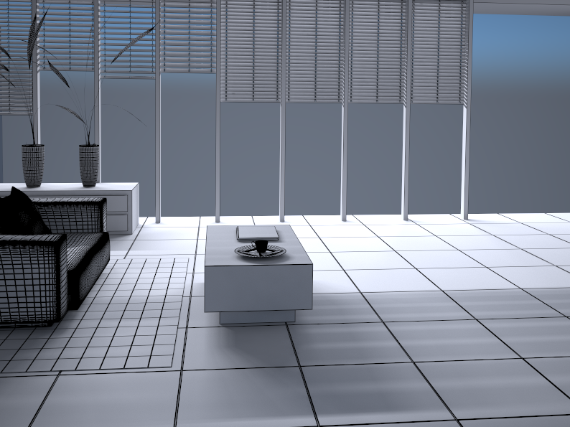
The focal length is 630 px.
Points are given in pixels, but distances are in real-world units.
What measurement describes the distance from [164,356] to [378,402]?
1173 mm

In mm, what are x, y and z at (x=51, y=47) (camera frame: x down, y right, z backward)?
(-1799, -2537, -6692)

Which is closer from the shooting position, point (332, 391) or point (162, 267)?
point (332, 391)

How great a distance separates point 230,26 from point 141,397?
4836mm

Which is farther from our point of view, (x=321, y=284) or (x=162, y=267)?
(x=162, y=267)

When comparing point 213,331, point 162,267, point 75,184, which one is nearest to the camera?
point 213,331

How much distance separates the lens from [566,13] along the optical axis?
26.7 ft

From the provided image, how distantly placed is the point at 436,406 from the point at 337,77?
187 inches

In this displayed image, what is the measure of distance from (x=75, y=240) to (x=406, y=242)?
3.10 meters

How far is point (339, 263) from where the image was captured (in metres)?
5.42

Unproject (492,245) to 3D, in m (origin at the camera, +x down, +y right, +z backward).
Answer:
(0.30, 1.99, -6.16)

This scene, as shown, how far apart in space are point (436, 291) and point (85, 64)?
14.6 feet

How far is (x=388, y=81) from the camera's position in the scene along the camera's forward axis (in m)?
7.16

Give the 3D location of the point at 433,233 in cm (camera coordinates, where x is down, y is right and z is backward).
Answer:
(20, 154, -665)

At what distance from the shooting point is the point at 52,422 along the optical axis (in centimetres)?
281

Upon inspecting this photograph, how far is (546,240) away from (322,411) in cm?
430

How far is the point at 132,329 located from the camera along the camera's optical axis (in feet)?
12.7

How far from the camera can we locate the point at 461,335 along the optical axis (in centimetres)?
384

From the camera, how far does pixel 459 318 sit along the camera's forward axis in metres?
4.12

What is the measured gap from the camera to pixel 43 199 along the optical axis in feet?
16.9

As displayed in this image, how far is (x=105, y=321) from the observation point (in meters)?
4.00

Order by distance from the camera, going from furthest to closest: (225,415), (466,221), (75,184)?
1. (466,221)
2. (75,184)
3. (225,415)

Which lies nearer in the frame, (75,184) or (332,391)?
(332,391)
